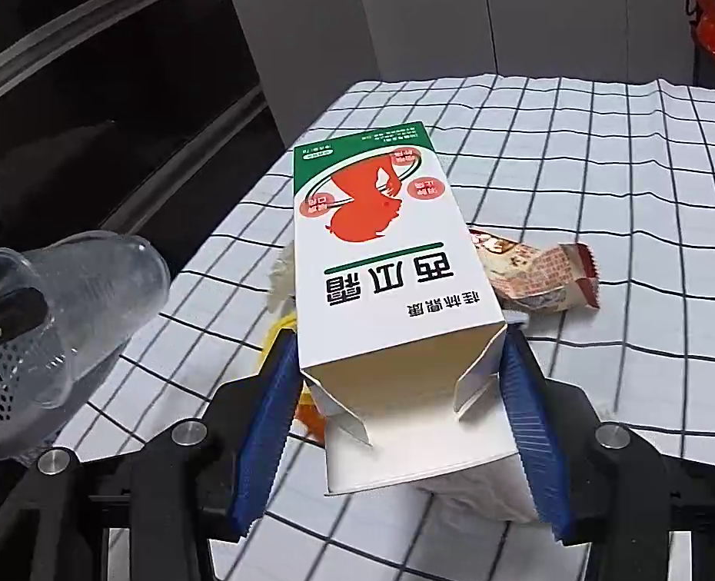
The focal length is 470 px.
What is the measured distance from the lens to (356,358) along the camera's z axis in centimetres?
10.7

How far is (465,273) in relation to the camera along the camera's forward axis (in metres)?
0.113

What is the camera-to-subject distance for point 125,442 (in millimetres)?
278

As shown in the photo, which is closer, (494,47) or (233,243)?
(233,243)

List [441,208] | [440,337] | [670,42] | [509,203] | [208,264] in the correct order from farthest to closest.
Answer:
[670,42] → [208,264] → [509,203] → [441,208] → [440,337]

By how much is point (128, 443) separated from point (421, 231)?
25.6 cm

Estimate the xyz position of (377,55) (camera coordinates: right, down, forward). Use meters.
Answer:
(0.050, -0.669, 1.234)

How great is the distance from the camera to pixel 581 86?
441 mm

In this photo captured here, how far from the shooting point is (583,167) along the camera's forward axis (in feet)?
1.130

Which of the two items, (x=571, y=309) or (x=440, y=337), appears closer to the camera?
(x=440, y=337)

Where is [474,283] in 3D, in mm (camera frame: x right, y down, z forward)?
(28, -1, 110)

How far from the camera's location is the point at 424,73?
1217 mm

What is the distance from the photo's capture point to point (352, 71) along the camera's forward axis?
1152mm

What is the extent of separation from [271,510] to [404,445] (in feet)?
0.477

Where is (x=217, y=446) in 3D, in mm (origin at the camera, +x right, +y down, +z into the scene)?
(-25, 28, 79)

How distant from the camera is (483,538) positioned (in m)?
0.188

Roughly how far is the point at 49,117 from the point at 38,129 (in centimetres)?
2.3

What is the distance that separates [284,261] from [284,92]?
0.749 meters

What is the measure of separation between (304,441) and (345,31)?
43.78 inches

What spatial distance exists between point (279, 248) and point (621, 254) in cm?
25.7

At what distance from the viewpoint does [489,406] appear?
0.386 ft

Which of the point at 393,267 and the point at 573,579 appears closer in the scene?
the point at 393,267

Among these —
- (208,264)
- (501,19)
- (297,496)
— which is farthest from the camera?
(501,19)
